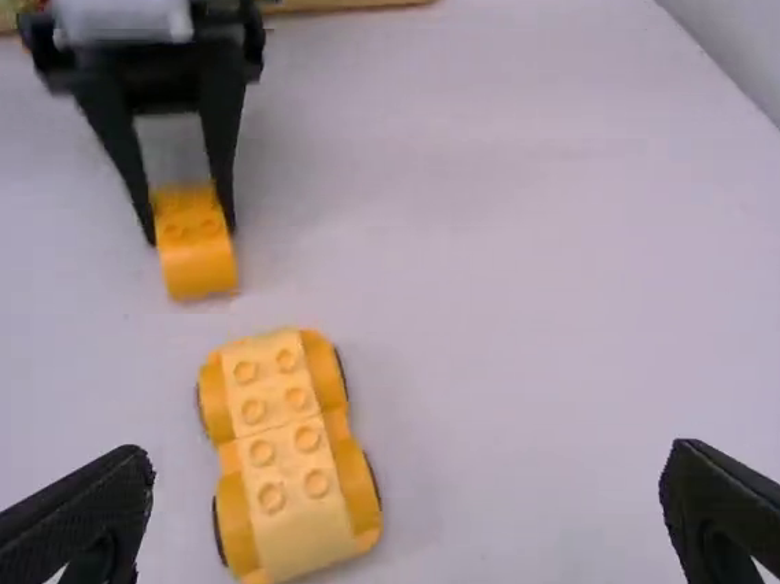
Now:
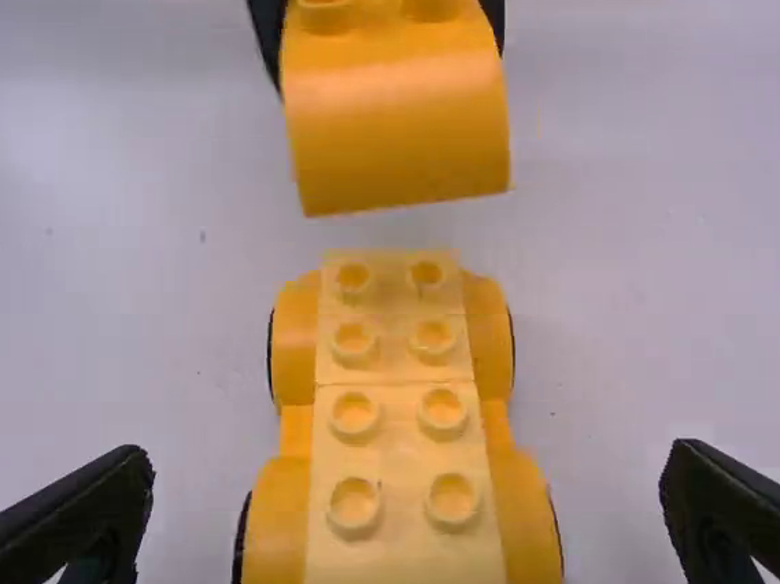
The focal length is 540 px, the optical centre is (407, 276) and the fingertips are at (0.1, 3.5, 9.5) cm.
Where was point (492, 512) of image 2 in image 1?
[337, 483]
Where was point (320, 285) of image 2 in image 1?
[223, 374]
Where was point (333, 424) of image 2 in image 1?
[251, 459]
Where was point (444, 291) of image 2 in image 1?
[296, 365]
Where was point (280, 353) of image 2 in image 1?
[208, 410]
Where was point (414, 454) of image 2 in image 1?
[294, 464]
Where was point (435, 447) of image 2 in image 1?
[304, 458]
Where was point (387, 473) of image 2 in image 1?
[283, 477]
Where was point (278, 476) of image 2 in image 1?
[228, 485]
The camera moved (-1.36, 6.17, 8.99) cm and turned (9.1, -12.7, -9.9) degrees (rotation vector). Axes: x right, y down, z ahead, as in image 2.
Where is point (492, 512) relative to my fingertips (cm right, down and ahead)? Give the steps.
In image 1: (337, 483)
Lens distortion: small
Without the rotation = (337, 483) rotated by (-9.1, 12.7, 9.9) degrees = (412, 579)
Shift in x = 412 − 492 = -80 px
Pixels from centre = 412 − 407 = 5 px
Depth = (focal length × move right − pixels from centre × move ahead) / shift = (540 × (-1.36) − 5 × 8.99) / (-80) = (-734.4 − 44.95) / (-80) = -779.35 / (-80) = 9.7 cm
Right of the camera = (x − centre x) × depth / focal length = (492 − 407) × 9.7 / 540 = 1.5 cm
Down from the camera = (y − centre y) × depth / focal length = (512 − 276) × 9.7 / 540 = 4.2 cm
From the fingertips = (right, down, depth) − fingertips = (1.5, 4.2, 9.7) − (0.1, 3.5, 9.5) = (1.4, 0.7, 0.2) cm
If I closed now, would that point be between the fingertips? yes
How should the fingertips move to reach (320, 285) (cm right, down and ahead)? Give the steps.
In image 1: (223, 374)
Lens distortion: small
Without the rotation = (223, 374) rotated by (-9.1, 12.7, 9.9) degrees = (324, 435)
Shift in y = 435 − 285 = 150 px
Pixels from centre = 435 − 276 = 159 px
Depth = (focal length × move down − pixels from centre × move ahead) / shift = (540 × 6.17 − 159 × 8.99) / 150 = (3331.8 − 1429.41) / 150 = 1902.39 / 150 = 12.7 cm
Right of the camera = (x − centre x) × depth / focal length = (320 − 407) × 12.7 / 540 = -2.0 cm
Down from the camera = (y − centre y) × depth / focal length = (285 − 276) × 12.7 / 540 = 0.2 cm
From the fingertips = (right, down, depth) − fingertips = (-2.0, 0.2, 12.7) − (0.1, 3.5, 9.5) = (-2.1, -3.3, 3.2) cm
If I closed now, would that point be between the fingertips? no
